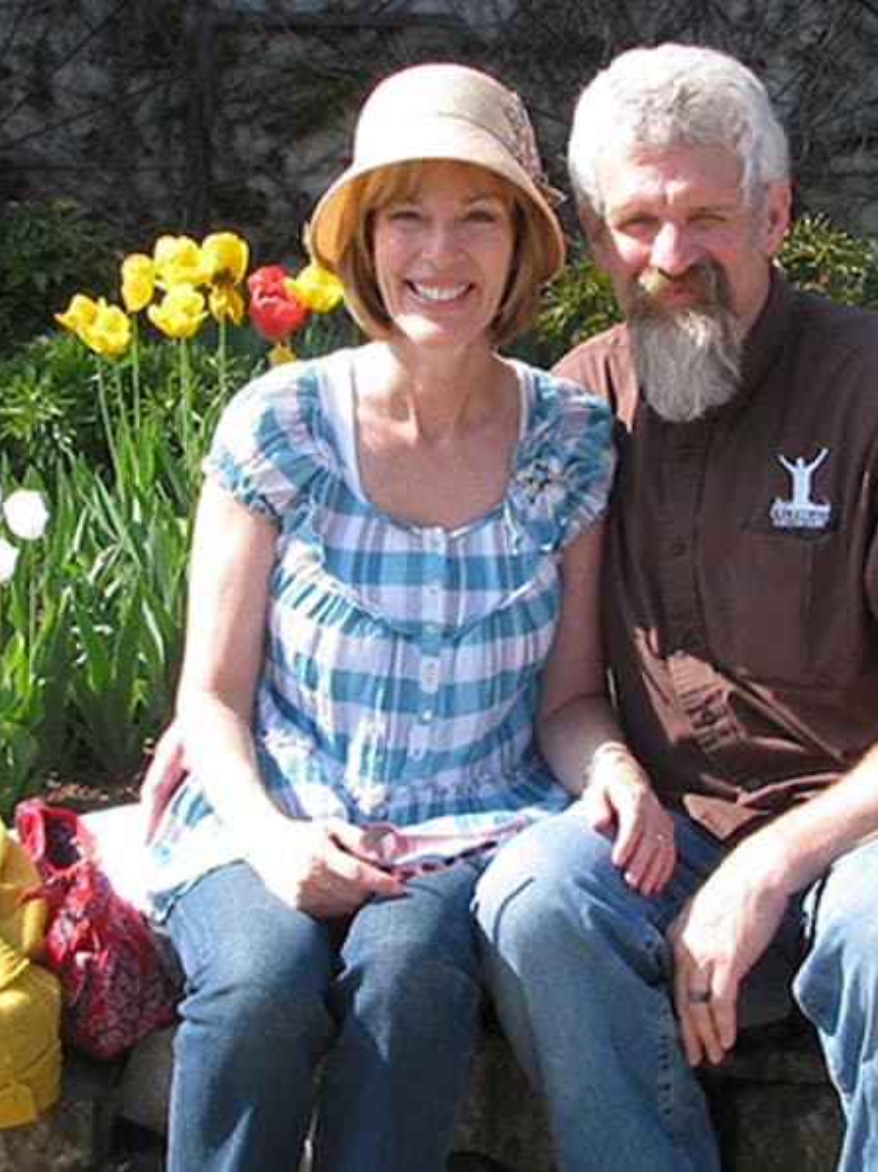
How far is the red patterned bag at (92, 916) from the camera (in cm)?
234.4
